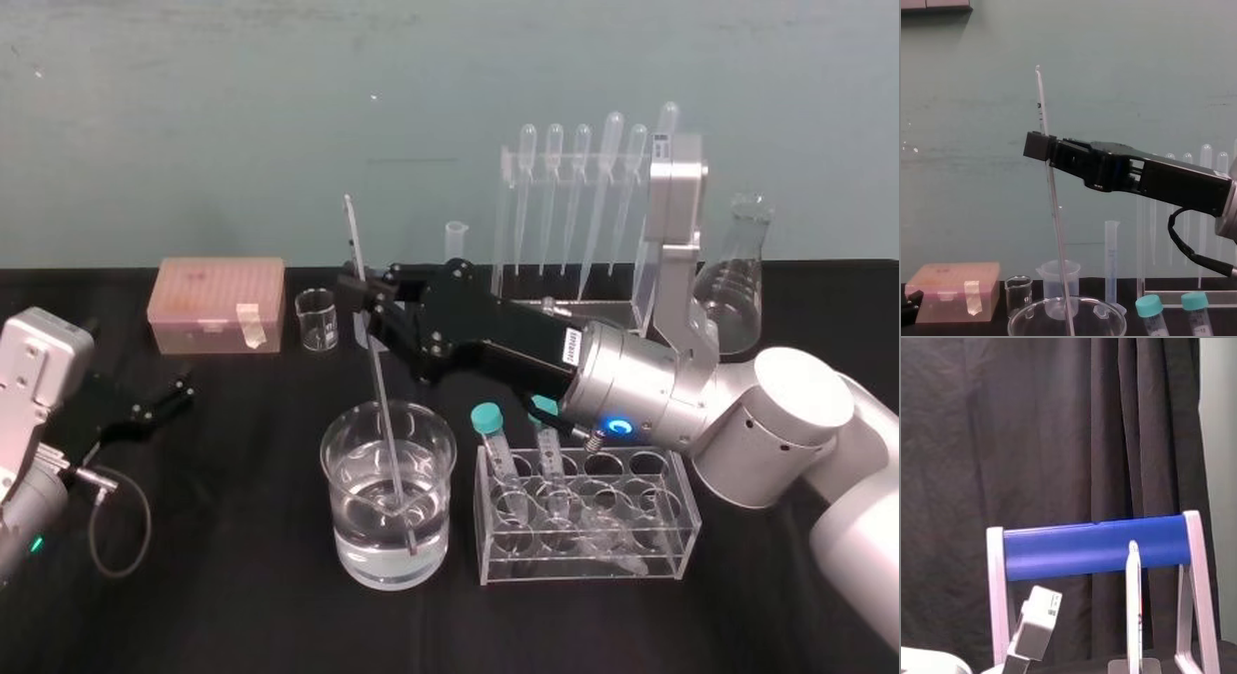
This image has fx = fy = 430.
Prompt: What is the distance between the camera and the surface at (1040, 482)?
Response: About 1.26 m.

Prompt: If I drew a straight line from the surface at (1040, 482) to the surface at (1224, 426), how long would it be?
Response: About 0.58 m.

Prompt: Find the depth of the surface at (914, 472).
Response: About 1.34 m.

Prompt: Distance of the surface at (1224, 426) from the lens?
Response: About 1.26 m.

Prompt: Check whether the distance from the camera to the surface at (1214, 346) exceeds 0.9 m. Yes or no?
Response: Yes.

Prompt: Estimate the real-world distance between the surface at (953, 543) and the surface at (1214, 346).
Response: About 1.00 m.

Prompt: Tell me how far it is between the surface at (1073, 466) and the surface at (1021, 632).
Response: About 0.92 m.

Prompt: Please tell me the depth of the surface at (953, 543) as seen from the camera.
Response: About 1.33 m.

